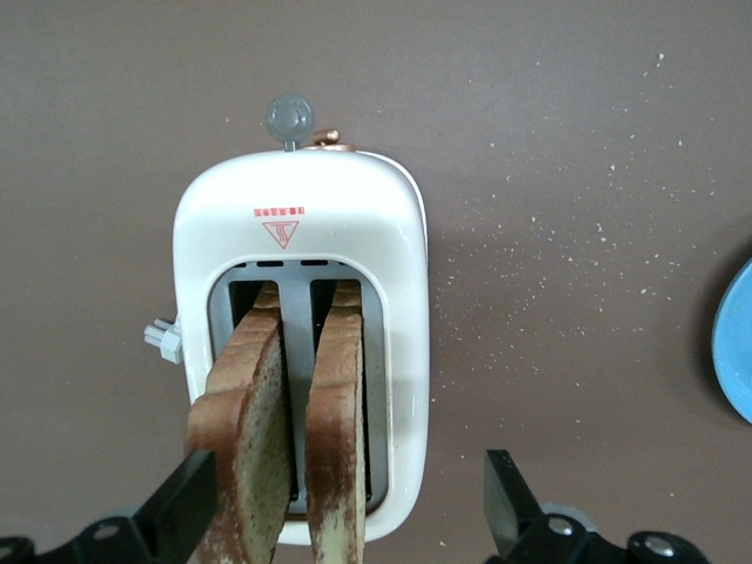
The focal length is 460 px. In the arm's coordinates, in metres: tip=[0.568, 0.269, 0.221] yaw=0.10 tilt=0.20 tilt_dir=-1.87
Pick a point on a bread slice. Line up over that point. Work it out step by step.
Bread slice: pixel (335, 452)
Going straight down, the gripper lands at: (351, 459)
Error right in the image ≈ -0.006 m
Error up in the image ≈ 0.004 m
Image right, in the arm's axes = (cos(yaw), sin(yaw)) = (cos(0.10), sin(0.10)) = (0.995, 0.100)
Image up, in the arm's axes = (-sin(yaw), cos(yaw)) = (-0.100, 0.995)
Move = error right · image right + error up · image up = -0.006 · (0.995, 0.100) + 0.004 · (-0.100, 0.995) = (-0.006, 0.003) m
New position = tip + move = (0.568, 0.269) + (-0.006, 0.003) = (0.562, 0.272) m
Length of the move = √((-0.006)² + 0.003²) = 0.007 m
Lined up already (within 0.02 m)? 0.007 < 0.02, so yes
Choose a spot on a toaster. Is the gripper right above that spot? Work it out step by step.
Toaster: pixel (299, 217)
Going straight down, the gripper lands at: (351, 459)
Error right in the image ≈ -0.031 m
Error up in the image ≈ 0.079 m
Image right, in the arm's axes = (cos(yaw), sin(yaw)) = (cos(0.10), sin(0.10)) = (0.995, 0.100)
Image up, in the arm's axes = (-sin(yaw), cos(yaw)) = (-0.100, 0.995)
Move = error right · image right + error up · image up = -0.031 · (0.995, 0.100) + 0.079 · (-0.100, 0.995) = (-0.039, 0.076) m
New position = tip + move = (0.568, 0.269) + (-0.039, 0.076) = (0.529, 0.345) m
Length of the move = √((-0.039)² + 0.076²) = 0.085 m
Lined up (within 0.02 m)? 0.085 ≥ 0.02, so no
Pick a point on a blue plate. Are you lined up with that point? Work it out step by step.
Blue plate: pixel (732, 329)
Going straight down, the gripper lands at: (351, 459)
Error right in the image ≈ 0.277 m
Error up in the image ≈ -0.034 m, after correcting for the viewing angle (in raw pixels, the point is above the landing spot)
Image right, in the arm's axes = (cos(yaw), sin(yaw)) = (cos(0.10), sin(0.10)) = (0.995, 0.100)
Image up, in the arm's axes = (-sin(yaw), cos(yaw)) = (-0.100, 0.995)
Move = error right · image right + error up · image up = 0.277 · (0.995, 0.100) + (-0.034) · (-0.100, 0.995) = (0.279, -0.006) m
New position = tip + move = (0.568, 0.269) + (0.279, -0.006) = (0.847, 0.263) m
Length of the move = √(0.279² + (-0.006)²) = 0.279 m
Lined up (within 0.02 m)? 0.279 ≥ 0.02, so no
